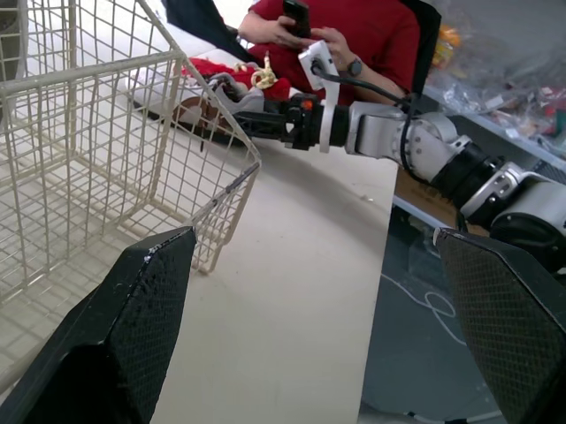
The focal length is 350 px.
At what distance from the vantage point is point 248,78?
46.1 centimetres

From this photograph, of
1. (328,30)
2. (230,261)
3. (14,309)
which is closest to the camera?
(14,309)

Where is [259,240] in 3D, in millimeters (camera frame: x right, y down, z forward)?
(-25, 26, 322)

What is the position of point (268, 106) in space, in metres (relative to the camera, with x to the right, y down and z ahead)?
(-0.022, -0.126, 0.412)

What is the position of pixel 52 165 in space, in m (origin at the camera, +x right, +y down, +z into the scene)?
(-0.186, -0.037, 0.272)

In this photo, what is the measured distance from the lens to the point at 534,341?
63 mm

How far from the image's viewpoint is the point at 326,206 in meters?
0.410

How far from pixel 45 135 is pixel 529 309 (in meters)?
0.351

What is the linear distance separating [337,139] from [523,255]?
0.345 meters

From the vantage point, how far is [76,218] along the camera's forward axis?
0.262 m

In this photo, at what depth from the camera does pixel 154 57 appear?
188 mm

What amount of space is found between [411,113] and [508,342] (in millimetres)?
330

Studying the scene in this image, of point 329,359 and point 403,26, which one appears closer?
point 329,359

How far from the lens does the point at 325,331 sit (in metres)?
0.272

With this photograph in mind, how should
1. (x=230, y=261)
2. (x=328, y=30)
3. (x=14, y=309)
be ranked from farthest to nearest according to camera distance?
(x=328, y=30) > (x=230, y=261) > (x=14, y=309)

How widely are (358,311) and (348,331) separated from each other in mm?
28

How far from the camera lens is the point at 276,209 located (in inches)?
14.45

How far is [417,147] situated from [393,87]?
23.00 inches

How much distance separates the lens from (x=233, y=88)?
41.3 cm

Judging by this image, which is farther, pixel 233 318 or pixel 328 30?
pixel 328 30

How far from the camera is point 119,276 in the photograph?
0.067m

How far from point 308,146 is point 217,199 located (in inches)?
10.12

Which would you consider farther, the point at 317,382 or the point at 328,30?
the point at 328,30
